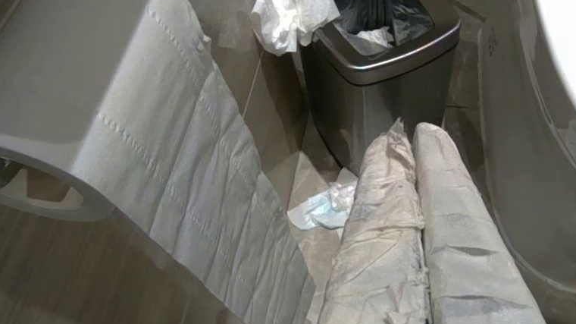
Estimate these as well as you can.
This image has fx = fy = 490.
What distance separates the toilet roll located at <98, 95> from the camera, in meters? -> About 0.197 m
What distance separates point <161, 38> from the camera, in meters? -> About 0.226 m
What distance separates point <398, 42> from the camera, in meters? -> About 0.771 m
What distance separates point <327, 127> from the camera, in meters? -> About 0.785 m
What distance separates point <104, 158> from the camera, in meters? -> About 0.196 m
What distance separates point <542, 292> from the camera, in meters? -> About 0.737 m
